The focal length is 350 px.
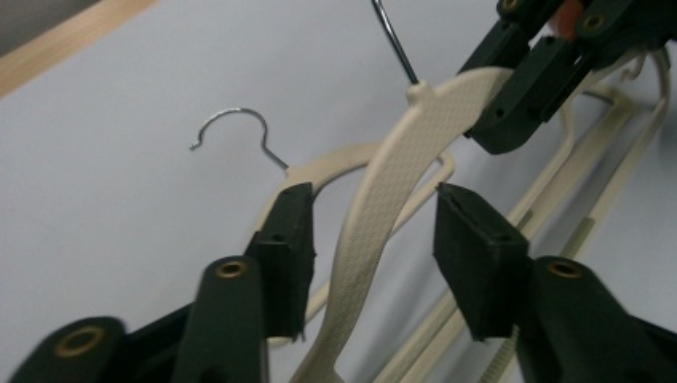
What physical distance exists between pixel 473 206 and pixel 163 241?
0.580 feet

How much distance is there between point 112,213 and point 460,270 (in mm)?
210

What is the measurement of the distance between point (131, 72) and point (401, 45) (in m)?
0.223

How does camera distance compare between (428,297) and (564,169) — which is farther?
(564,169)

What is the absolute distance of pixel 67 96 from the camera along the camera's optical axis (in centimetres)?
26.7

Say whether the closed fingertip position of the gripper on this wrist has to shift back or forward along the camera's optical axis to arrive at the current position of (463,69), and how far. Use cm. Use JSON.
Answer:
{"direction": "forward", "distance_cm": 2.1}

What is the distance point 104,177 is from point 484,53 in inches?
9.14

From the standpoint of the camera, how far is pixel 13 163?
0.764ft

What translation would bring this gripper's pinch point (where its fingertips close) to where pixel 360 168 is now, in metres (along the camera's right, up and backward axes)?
(0.004, 0.022, -0.108)

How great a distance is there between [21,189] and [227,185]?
13.4 cm

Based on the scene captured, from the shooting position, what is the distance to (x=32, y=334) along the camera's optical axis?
0.172 meters

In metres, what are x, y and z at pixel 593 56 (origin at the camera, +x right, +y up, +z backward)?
(0.083, 0.044, -0.112)

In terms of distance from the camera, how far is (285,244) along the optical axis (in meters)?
0.075

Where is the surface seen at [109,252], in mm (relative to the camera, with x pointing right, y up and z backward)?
(-130, -35, -195)

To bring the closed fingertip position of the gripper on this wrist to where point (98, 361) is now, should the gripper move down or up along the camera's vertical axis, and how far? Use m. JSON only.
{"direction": "down", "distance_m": 0.018}

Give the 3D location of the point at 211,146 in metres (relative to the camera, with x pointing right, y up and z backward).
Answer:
(-0.087, 0.031, -0.236)

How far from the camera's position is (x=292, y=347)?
6.53 inches

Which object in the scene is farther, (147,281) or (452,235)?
(147,281)

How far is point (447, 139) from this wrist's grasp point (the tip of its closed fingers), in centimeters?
3.7

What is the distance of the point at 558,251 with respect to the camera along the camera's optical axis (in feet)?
0.612

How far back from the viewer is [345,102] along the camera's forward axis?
0.254 meters

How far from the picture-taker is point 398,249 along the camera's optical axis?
0.191 m

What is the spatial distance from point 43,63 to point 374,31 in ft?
1.010

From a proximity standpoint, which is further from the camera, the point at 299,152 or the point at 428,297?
the point at 299,152

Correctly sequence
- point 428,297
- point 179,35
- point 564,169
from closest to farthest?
point 428,297 → point 564,169 → point 179,35

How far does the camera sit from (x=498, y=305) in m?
0.072

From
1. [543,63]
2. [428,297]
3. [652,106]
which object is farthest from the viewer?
[652,106]
